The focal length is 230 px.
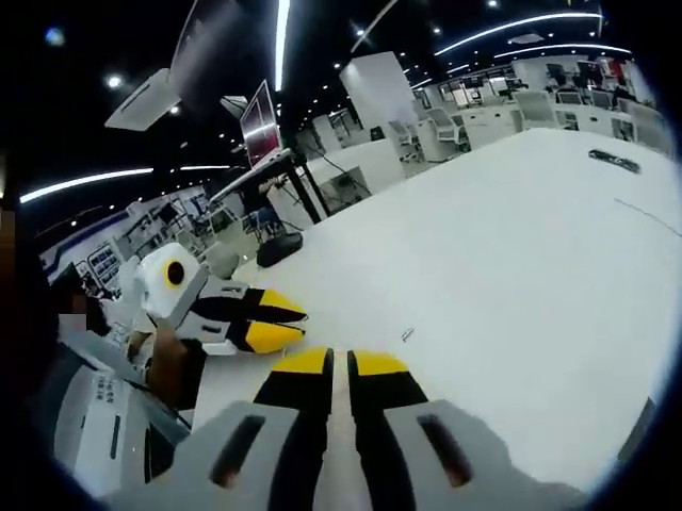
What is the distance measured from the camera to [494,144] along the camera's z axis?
1.671ft

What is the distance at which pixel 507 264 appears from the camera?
166mm

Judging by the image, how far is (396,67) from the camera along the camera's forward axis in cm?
344.4

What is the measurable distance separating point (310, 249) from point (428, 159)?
354.8 cm

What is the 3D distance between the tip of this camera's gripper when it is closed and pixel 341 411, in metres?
0.055

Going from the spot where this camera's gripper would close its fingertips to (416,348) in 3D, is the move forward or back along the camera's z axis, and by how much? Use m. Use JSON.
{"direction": "forward", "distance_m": 0.021}

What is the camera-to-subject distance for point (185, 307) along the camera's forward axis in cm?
18.7

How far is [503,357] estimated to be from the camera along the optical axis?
0.348 ft

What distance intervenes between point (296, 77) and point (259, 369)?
16.902 ft

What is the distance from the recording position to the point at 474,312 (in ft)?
0.486

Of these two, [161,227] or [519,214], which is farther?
[161,227]

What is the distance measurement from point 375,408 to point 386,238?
263mm

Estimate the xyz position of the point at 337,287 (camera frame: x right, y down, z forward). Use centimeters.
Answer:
(-0.3, 4.1, 25.8)

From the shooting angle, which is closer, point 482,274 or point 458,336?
point 458,336

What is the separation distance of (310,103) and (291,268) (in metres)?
5.620

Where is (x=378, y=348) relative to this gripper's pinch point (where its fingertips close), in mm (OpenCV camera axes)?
(19, 20, 36)

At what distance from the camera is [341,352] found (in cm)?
17.5

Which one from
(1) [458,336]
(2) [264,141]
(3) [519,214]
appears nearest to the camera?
(1) [458,336]

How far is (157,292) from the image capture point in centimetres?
15.6

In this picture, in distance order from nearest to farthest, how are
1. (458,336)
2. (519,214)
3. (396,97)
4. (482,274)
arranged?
(458,336), (482,274), (519,214), (396,97)

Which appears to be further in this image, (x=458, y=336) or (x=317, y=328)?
(x=317, y=328)

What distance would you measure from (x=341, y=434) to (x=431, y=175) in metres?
0.507

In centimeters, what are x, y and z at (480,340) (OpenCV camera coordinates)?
(9.8, 6.1, 12.7)

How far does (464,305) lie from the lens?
15.9 centimetres

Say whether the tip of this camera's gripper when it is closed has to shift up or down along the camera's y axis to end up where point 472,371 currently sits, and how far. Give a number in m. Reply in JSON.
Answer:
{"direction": "down", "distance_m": 0.021}

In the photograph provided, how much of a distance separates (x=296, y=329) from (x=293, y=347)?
0.033 metres

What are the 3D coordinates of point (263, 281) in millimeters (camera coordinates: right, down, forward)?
(-128, 48, 360)
